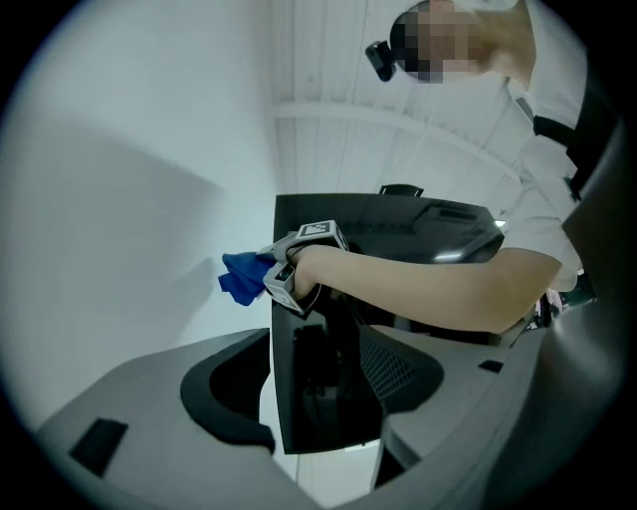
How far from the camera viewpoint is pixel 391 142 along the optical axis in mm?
1398

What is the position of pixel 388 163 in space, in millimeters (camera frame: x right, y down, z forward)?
(883, -1140, 1642)

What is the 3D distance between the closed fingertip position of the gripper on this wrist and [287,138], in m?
1.753

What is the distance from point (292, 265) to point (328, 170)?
181.0cm

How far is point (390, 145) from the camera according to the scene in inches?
56.34

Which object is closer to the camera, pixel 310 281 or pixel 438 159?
pixel 310 281

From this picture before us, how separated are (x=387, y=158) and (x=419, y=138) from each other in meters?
0.467

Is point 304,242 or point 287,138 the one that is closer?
point 304,242

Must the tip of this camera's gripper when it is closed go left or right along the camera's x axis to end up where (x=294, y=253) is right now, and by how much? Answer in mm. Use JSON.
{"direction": "left", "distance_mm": 45}

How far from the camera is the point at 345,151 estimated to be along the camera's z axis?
4.918 ft

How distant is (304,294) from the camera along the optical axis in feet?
0.732

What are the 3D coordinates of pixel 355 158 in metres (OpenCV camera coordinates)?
(0.437, -1.124, 1.583)

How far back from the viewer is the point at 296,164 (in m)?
1.590

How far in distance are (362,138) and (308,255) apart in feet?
5.794

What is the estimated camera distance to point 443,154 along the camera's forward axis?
147.0 cm

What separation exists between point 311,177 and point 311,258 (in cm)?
183.5

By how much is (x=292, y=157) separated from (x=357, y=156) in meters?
0.759

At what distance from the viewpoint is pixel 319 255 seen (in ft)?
0.690

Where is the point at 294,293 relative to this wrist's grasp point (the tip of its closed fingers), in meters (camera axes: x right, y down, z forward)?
(-0.045, 0.007, 0.112)

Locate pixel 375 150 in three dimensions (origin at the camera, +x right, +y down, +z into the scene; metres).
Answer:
(0.662, -1.200, 1.494)

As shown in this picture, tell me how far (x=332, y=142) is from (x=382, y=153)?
2.044 ft

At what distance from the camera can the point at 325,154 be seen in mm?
1518

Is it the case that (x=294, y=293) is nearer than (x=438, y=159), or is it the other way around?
(x=294, y=293)

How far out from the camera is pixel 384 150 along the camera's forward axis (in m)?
1.489
